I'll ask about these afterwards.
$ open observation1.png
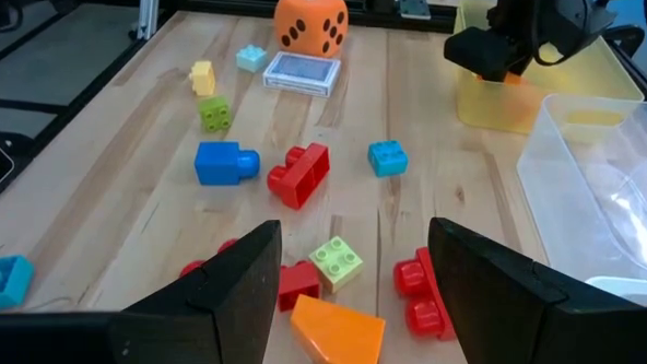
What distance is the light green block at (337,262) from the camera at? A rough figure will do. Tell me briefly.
Looks like 28 cm.
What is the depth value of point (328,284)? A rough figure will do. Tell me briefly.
Roughly 28 cm.
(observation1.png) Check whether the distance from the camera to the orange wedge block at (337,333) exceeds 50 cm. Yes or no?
No
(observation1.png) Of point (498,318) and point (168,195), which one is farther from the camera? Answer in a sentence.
It would be point (168,195).
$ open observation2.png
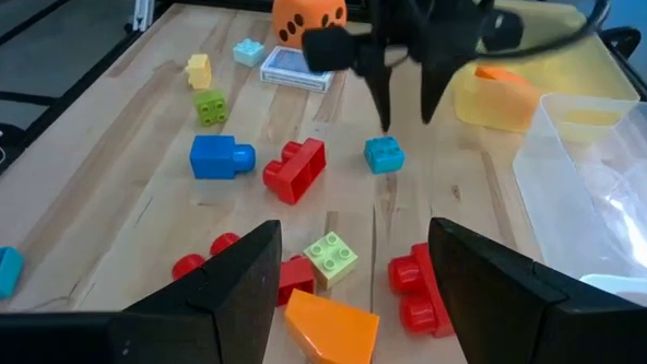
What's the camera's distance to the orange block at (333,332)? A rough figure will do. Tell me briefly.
Estimated at 23 cm.
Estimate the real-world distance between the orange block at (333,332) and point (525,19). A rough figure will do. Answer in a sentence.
It comes to 59 cm.
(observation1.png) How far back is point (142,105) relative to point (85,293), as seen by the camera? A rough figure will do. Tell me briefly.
Something like 16 cm.
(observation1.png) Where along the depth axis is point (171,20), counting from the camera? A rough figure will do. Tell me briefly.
About 61 cm from the camera.
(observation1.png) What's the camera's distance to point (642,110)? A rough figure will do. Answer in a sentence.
Its depth is about 35 cm.
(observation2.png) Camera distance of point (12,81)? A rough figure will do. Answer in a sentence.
The camera is 209 cm from point (12,81).
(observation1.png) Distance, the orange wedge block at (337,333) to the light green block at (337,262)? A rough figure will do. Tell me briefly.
Just about 6 cm.
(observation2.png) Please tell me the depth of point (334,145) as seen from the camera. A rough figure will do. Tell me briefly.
Somewhere near 40 cm.
